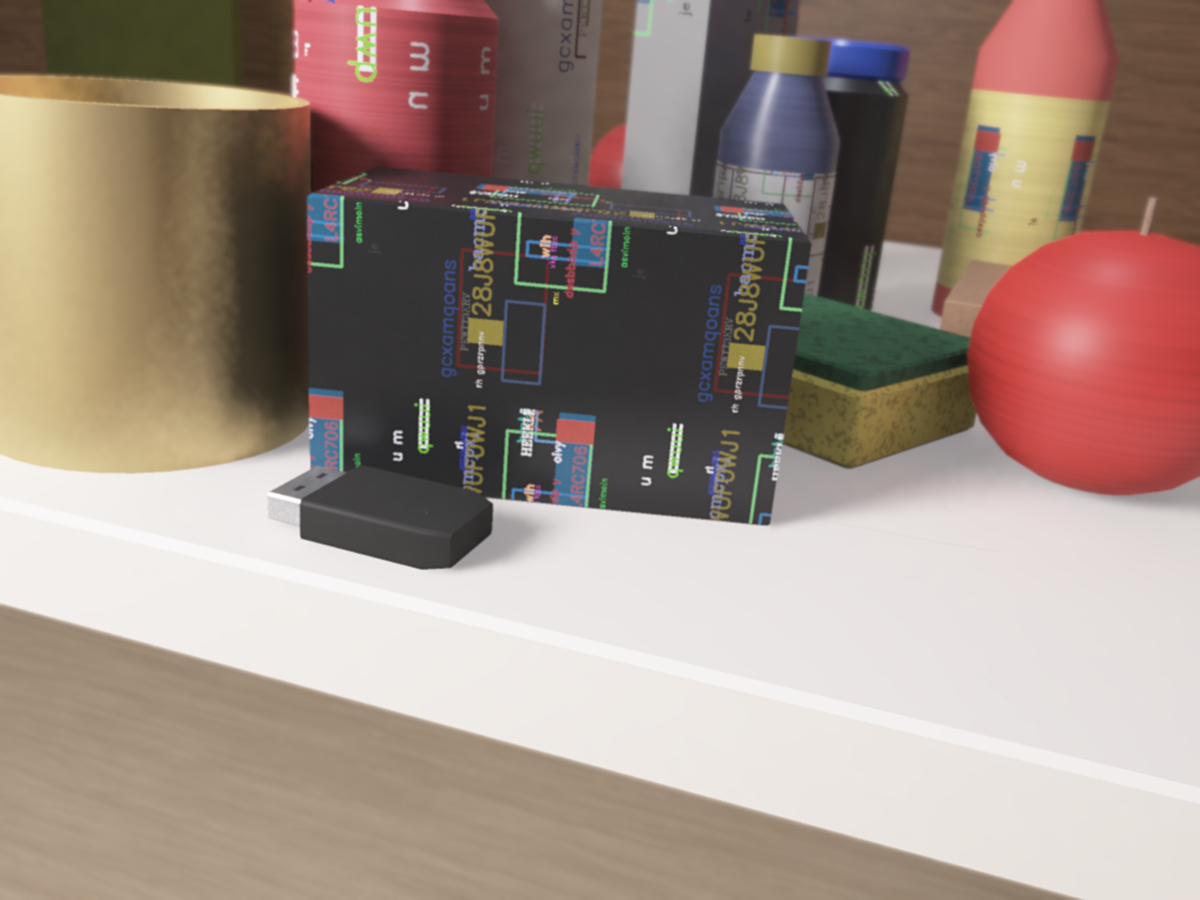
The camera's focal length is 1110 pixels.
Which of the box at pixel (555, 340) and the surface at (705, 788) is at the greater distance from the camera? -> box at pixel (555, 340)
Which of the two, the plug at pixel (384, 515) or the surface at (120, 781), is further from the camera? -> surface at (120, 781)
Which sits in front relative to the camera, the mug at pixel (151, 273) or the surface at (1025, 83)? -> mug at pixel (151, 273)
